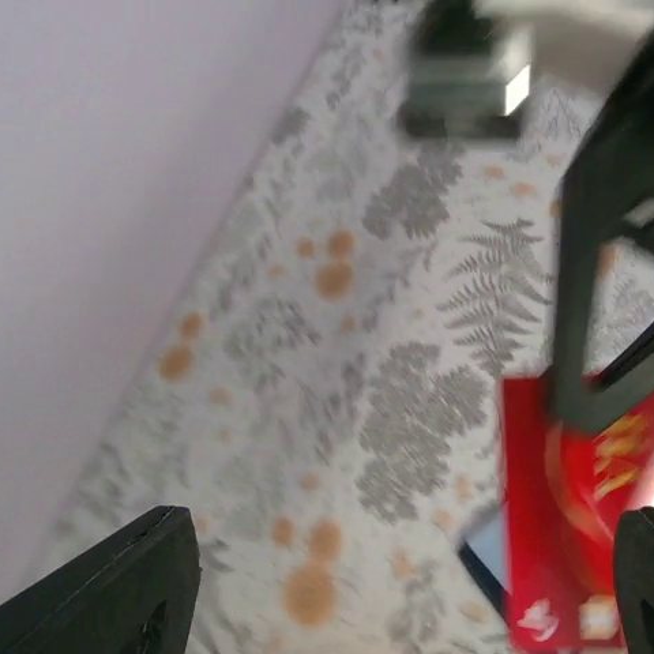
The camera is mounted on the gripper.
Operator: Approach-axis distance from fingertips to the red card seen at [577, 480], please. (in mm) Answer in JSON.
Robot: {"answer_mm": 68}
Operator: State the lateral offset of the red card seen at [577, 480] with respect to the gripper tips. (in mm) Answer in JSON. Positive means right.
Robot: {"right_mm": 50}
